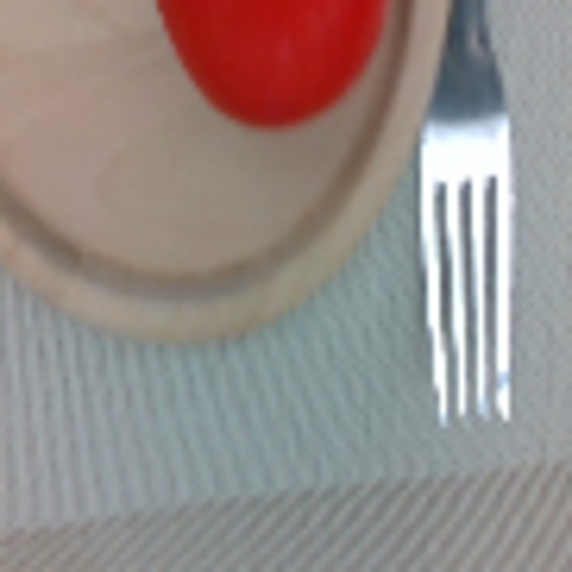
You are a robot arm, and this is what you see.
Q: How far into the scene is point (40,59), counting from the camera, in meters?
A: Looks like 0.153 meters.
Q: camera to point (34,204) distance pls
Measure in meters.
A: Looks like 0.161 meters.
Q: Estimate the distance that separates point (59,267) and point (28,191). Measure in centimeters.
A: Estimated: 1.3 centimeters.
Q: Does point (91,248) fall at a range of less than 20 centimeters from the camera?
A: yes
